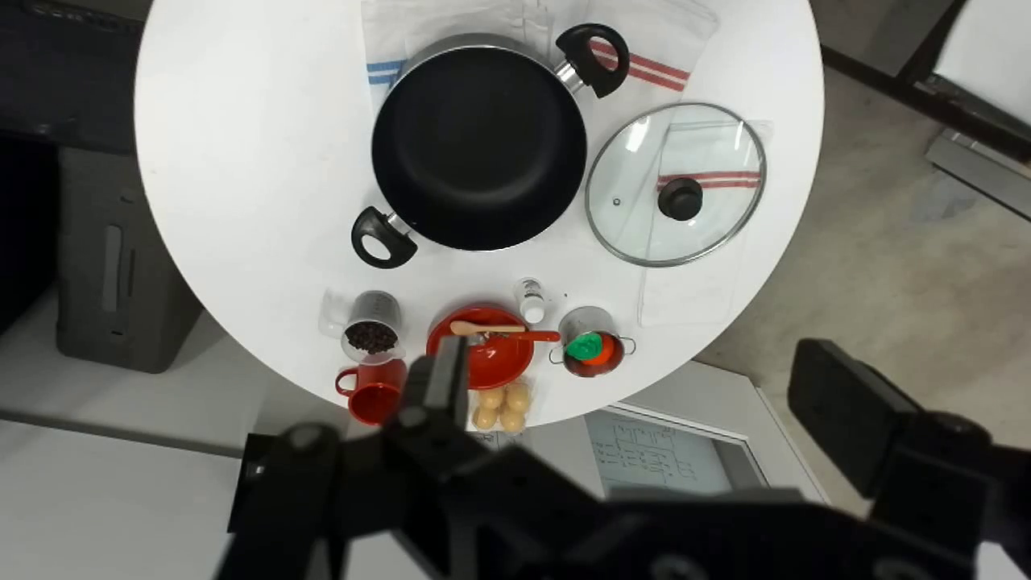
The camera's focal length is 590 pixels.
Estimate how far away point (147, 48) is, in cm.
67.4
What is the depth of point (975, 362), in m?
2.345
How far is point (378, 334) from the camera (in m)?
0.871
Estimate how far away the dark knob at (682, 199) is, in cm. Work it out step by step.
Actual size ≈ 5.8 cm
Edges: (657, 199), (701, 199)
Apparent size = 701 − 657 = 44 px
Depth = focal length × actual size / apparent size = 590 × 5.8 / 44 = 77.8 cm
